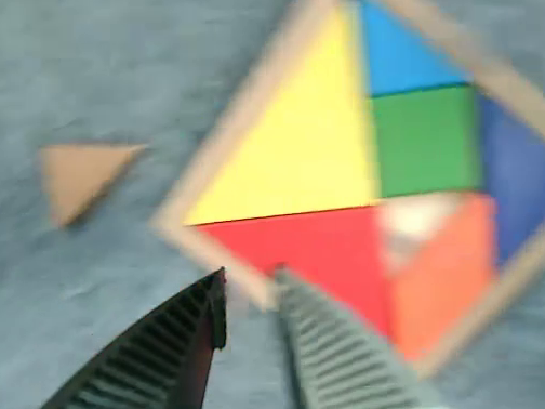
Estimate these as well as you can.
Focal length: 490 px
What's the straight distance from the small plain wooden triangle at (81, 171) over to the point at (448, 7) in meters? 0.139
What's the straight distance from the point at (436, 366) over to the point at (168, 273) in meters? 0.114
What's the straight distance from the point at (237, 208) over to the point at (351, 68) in meters? 0.062
What's the straight distance from the point at (260, 81) over to the point at (128, 29) in meters? 0.050
The small plain wooden triangle at (81, 171) — depth in meters? 0.175
What's the camera depth reading for the point at (237, 208) in meters? 0.177
what depth is the point at (448, 7) at
Measure in meters. 0.168
